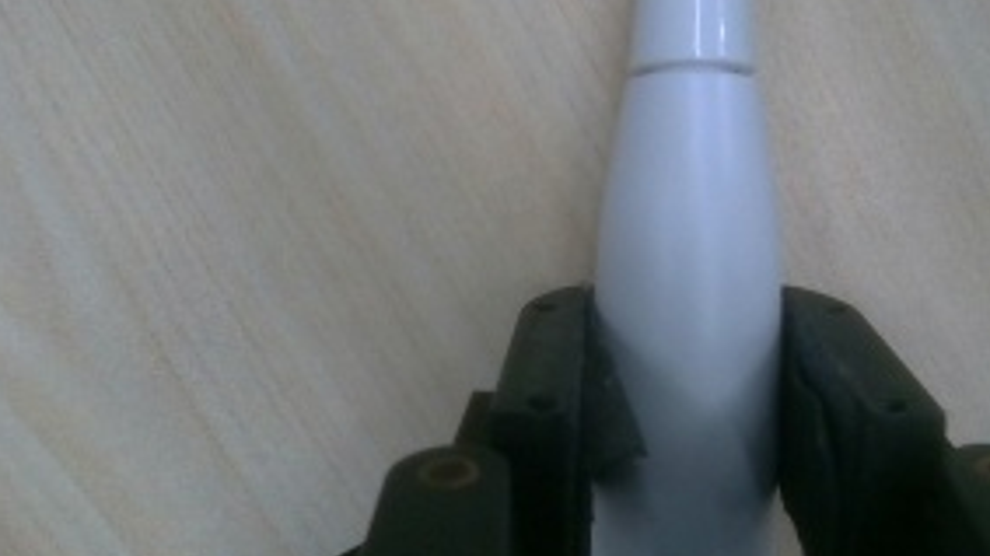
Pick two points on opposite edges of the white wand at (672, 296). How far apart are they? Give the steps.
True size ≈ 2.1 cm
Endpoints: (596, 296), (778, 298)
Apparent size = √((778 − 596)² + (298 − 296)²) = 182 px
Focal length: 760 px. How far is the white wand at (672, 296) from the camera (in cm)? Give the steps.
Distance = focal length × true size ÷ apparent size = 760 × 2.1 ÷ 182 = 8.8 cm
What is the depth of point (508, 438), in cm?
7.1
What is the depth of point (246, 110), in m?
0.109
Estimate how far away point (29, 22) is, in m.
0.106
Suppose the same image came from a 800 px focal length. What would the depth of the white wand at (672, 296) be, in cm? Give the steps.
Distance = focal length × true size ÷ apparent size = 800 × 2.1 ÷ 182 = 9.2 cm
